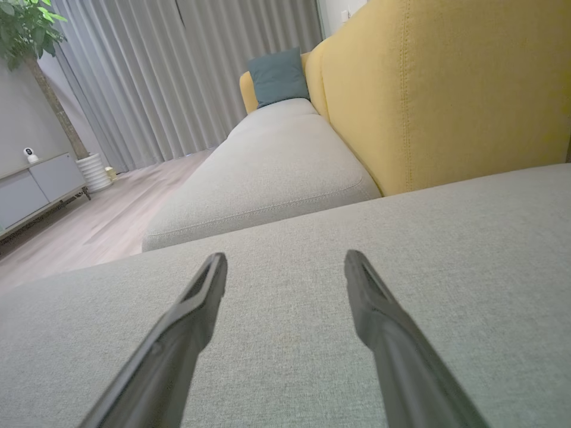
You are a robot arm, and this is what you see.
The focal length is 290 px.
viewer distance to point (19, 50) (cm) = 272.6
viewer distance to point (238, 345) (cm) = 22.8
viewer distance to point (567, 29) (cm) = 43.3
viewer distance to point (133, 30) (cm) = 332.1
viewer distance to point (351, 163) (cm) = 70.3
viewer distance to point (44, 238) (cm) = 212.9
